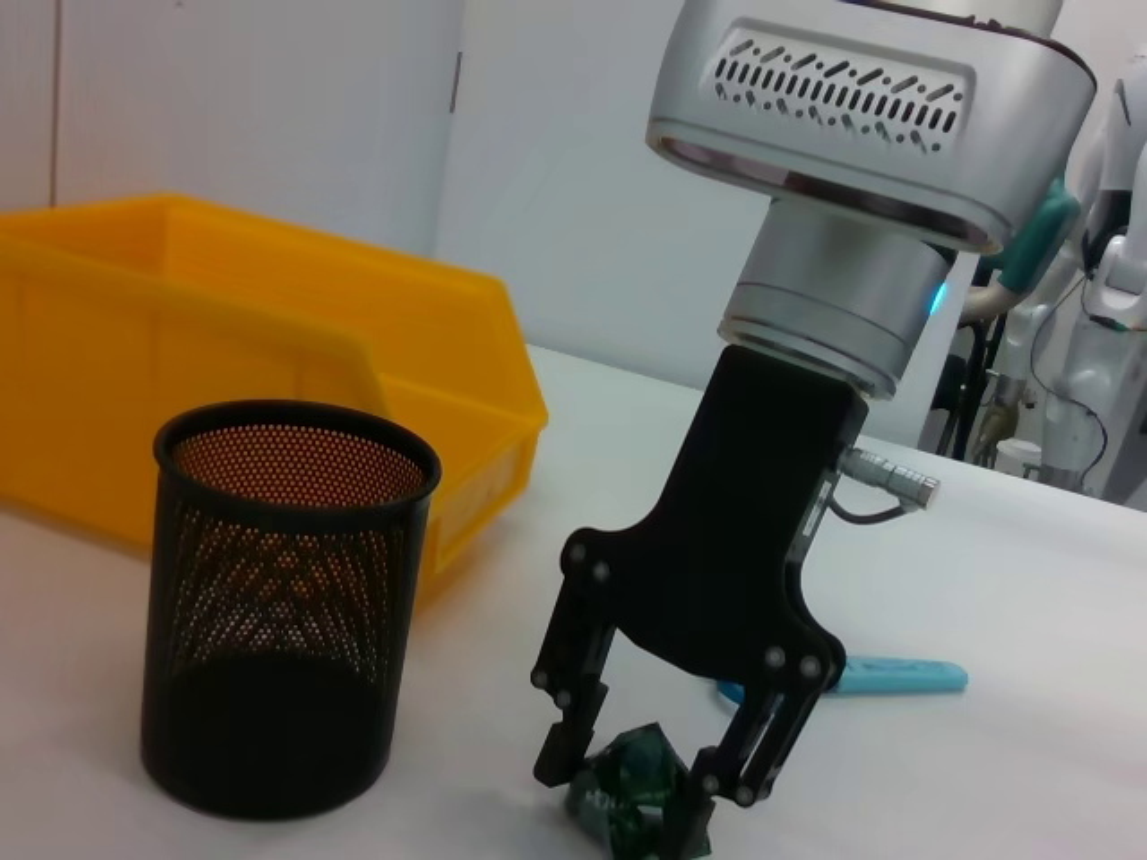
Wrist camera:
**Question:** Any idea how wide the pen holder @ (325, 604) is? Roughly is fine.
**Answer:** It measures about 7 cm.

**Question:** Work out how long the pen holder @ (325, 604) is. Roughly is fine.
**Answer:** I'd put the pen holder @ (325, 604) at 13 cm.

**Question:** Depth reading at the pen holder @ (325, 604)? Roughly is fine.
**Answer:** The pen holder @ (325, 604) sits about 31 cm away.

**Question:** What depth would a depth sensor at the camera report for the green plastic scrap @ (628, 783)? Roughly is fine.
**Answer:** 33 cm from the camera.

